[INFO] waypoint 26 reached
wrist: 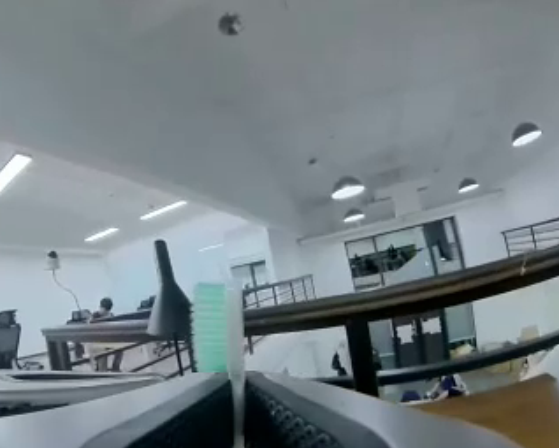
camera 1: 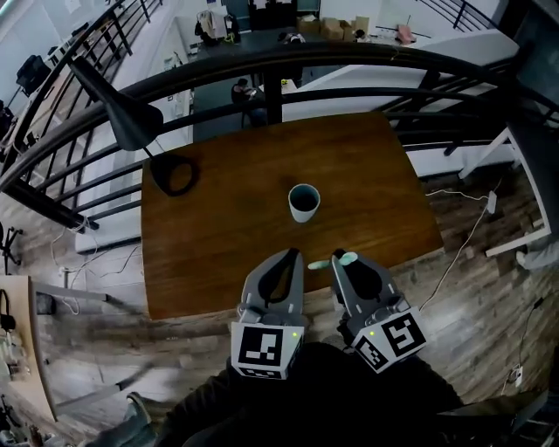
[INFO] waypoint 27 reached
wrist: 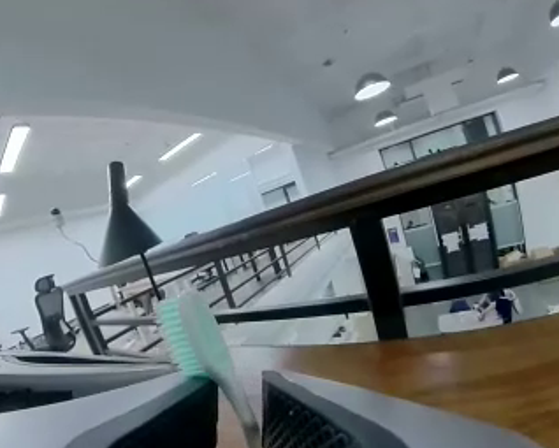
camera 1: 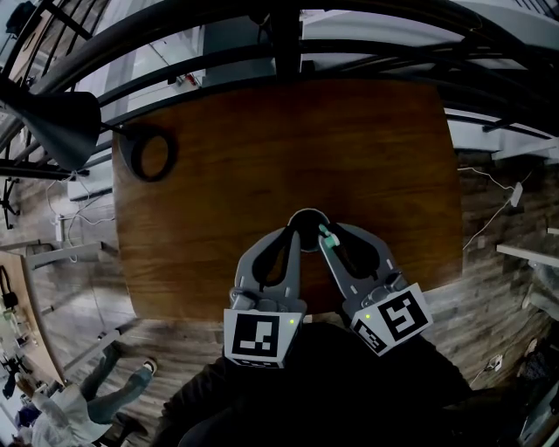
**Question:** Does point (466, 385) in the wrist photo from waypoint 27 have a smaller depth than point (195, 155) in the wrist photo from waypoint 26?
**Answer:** Yes

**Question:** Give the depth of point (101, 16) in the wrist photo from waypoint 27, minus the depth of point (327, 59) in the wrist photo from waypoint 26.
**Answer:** -1.39 meters

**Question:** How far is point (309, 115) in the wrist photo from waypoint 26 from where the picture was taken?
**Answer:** Around 3.85 meters

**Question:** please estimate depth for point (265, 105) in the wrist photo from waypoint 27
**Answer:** Around 3.69 meters

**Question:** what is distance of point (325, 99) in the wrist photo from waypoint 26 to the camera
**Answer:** Around 3.60 meters

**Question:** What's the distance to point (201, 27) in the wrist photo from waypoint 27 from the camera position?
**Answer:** Around 2.49 meters

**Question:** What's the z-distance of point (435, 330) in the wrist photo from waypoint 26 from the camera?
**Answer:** Around 5.76 meters

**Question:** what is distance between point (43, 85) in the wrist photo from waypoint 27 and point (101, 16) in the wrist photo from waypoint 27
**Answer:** Around 0.82 meters

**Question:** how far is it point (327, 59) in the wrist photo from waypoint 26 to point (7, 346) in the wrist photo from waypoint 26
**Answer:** Around 4.65 meters

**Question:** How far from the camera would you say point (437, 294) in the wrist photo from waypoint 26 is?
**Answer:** Around 0.59 meters

